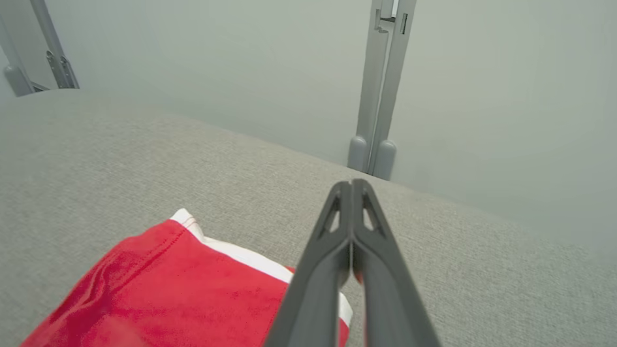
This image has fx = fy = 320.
The surface at (307, 4) sits 60.4 centimeters from the camera.
Compared with the surface at (548, 315), the surface at (175, 36) is farther from the lens by 54.9 centimeters.
Between the surface at (279, 93) and the surface at (286, 174), the more distant from the lens is the surface at (279, 93).
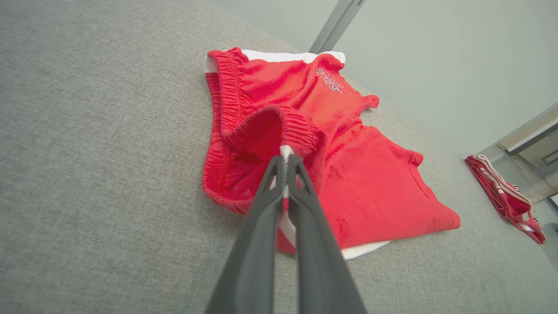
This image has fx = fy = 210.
The surface at (315, 82) sits 30.2 centimeters from the camera.
Compared with the surface at (346, 229), the surface at (405, 73) is farther from the lens by 61.1 centimeters.
Between the surface at (273, 48) and the surface at (457, 18), the more distant from the lens is the surface at (457, 18).
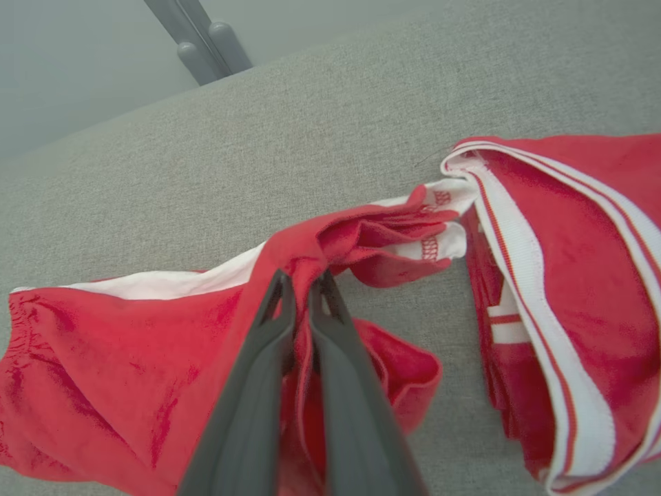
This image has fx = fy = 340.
The surface at (573, 105) sits 21.8 centimeters from the camera.
Compared with the surface at (614, 180), the surface at (549, 105) is farther from the lens by 4.9 centimeters.
Between the surface at (176, 188) and the surface at (491, 392), the more distant from the lens is the surface at (176, 188).
